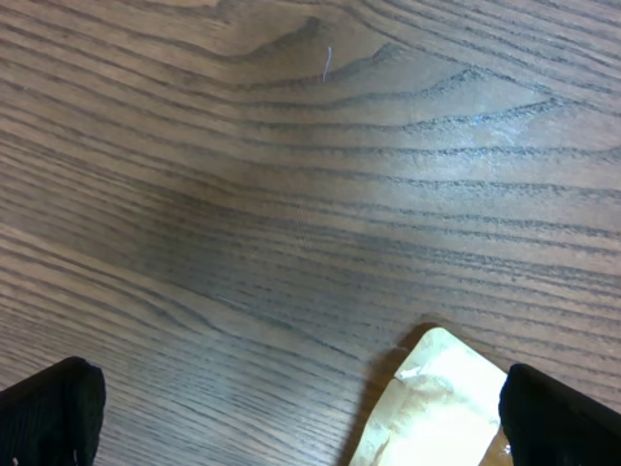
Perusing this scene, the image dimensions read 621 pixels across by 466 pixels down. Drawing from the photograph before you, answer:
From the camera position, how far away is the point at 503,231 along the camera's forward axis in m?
0.168

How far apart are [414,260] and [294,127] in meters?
0.072

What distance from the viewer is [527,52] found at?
0.155 meters

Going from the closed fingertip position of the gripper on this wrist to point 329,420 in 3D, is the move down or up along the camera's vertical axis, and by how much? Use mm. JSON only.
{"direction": "down", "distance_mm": 51}

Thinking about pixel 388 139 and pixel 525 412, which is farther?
pixel 388 139

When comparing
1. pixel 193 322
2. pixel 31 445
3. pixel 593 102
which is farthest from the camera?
pixel 193 322

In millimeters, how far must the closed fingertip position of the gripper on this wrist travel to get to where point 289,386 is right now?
99

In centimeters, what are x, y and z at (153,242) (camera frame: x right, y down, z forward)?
(-6.8, 0.4, 17.9)

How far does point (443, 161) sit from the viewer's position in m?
0.164

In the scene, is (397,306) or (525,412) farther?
(397,306)

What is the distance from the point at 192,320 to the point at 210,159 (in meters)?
0.071

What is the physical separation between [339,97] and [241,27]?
4.6cm

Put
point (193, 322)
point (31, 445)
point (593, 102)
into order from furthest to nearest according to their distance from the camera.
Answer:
1. point (193, 322)
2. point (593, 102)
3. point (31, 445)

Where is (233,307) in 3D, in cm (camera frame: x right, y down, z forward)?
(-3.4, 3.2, 18.2)

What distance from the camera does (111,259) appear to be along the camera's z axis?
0.595 ft

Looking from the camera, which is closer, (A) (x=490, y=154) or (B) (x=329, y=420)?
(A) (x=490, y=154)

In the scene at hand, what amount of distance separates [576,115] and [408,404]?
0.128 m

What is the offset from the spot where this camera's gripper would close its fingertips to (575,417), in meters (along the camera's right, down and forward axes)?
(0.049, -0.002, -0.022)

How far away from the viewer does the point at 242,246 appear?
0.176 metres

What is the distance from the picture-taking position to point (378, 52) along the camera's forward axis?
15.8cm

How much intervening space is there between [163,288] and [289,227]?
0.062m

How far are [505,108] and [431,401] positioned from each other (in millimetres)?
118

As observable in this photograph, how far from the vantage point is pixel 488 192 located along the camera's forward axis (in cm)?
16.5

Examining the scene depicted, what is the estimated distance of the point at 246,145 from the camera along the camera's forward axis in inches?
6.60

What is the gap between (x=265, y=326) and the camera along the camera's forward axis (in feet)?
0.599

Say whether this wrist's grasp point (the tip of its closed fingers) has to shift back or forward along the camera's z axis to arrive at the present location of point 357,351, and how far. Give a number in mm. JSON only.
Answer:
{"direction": "forward", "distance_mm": 87}

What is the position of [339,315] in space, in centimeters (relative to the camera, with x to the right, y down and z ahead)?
(1.2, 3.5, 17.9)
